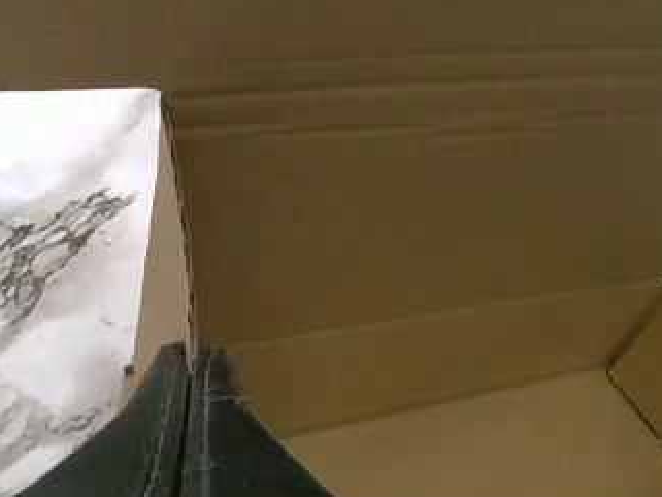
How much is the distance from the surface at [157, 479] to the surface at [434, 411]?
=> 0.193 m.
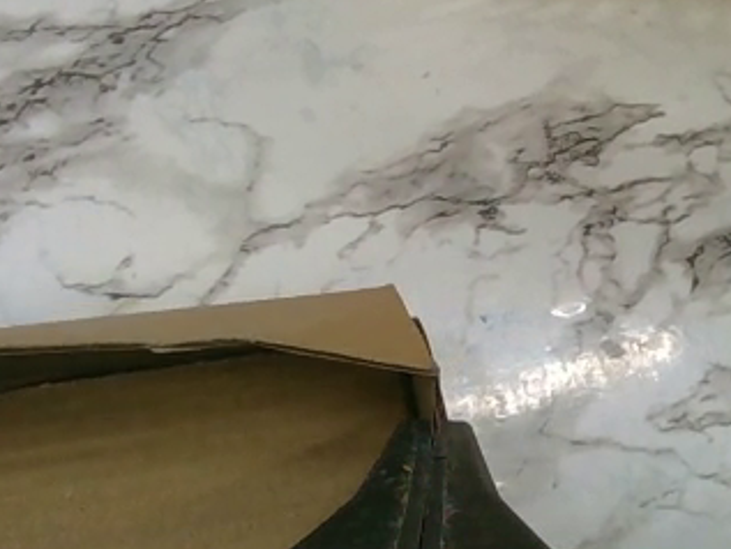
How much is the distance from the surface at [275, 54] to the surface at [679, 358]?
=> 0.152 m.
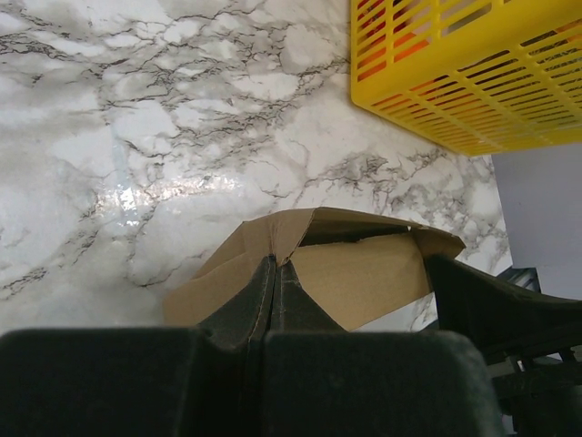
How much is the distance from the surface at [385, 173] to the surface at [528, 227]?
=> 0.387 m.
